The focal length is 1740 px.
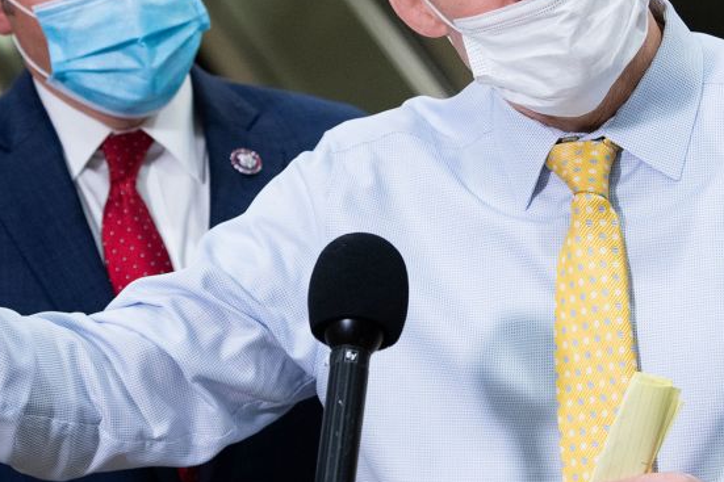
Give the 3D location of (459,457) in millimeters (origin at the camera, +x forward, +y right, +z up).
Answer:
(1926, 107, -239)

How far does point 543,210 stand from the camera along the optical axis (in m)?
1.96

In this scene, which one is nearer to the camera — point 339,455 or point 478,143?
point 339,455

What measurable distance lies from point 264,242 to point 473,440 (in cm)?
39

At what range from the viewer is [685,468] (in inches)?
71.5

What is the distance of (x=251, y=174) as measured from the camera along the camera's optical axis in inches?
106

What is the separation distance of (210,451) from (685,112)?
0.71 meters

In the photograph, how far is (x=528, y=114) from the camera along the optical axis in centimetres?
204

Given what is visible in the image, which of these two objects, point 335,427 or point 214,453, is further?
point 214,453

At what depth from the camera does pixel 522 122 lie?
201 centimetres

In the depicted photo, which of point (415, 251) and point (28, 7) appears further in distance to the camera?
point (28, 7)

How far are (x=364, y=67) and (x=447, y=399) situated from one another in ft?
12.0

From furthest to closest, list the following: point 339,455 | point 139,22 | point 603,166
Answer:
1. point 139,22
2. point 603,166
3. point 339,455

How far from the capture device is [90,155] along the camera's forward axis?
2730mm

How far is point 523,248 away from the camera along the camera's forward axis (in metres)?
1.96

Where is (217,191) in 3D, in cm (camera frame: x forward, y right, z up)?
(267, -22, 8)

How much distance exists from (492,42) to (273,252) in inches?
15.0

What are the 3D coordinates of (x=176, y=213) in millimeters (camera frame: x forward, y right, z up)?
(2697, -287, 43)

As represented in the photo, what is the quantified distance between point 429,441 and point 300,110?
1.01 metres

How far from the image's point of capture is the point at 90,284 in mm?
2560

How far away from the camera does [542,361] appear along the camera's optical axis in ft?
6.31

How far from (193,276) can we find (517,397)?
444mm

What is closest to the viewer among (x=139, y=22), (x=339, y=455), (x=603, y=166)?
(x=339, y=455)
